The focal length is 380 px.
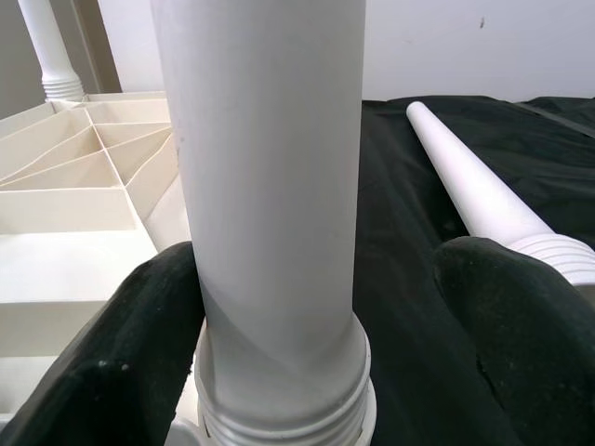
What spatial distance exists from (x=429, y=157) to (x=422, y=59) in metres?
0.244

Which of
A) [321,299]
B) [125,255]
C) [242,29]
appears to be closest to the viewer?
[242,29]

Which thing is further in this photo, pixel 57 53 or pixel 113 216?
pixel 57 53

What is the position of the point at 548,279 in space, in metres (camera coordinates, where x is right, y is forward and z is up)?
(0.046, 0.067, -0.011)

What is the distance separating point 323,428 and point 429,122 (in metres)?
0.339

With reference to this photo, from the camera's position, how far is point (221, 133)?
6.3cm

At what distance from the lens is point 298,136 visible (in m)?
0.064

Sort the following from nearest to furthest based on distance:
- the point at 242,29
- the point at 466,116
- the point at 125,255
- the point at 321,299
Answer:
the point at 242,29 → the point at 321,299 → the point at 125,255 → the point at 466,116

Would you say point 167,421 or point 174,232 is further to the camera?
point 174,232

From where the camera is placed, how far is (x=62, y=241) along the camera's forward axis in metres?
0.231

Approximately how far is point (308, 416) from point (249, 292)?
3.2cm

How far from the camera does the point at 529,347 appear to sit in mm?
64

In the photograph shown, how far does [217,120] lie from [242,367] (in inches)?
2.09

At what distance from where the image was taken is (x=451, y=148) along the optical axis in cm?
29.6

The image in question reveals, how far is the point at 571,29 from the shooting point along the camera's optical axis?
1.520 feet

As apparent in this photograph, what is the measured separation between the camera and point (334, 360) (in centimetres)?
8.7

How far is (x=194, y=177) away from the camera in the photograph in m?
0.070

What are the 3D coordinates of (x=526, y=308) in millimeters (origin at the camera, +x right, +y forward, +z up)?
(41, 66, -16)

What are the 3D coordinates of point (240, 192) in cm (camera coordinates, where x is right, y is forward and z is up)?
(-1.0, 6.6, 0.4)

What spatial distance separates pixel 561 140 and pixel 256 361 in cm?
41.9

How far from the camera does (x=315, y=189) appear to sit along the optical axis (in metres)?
0.068

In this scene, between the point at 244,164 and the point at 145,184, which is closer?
the point at 244,164
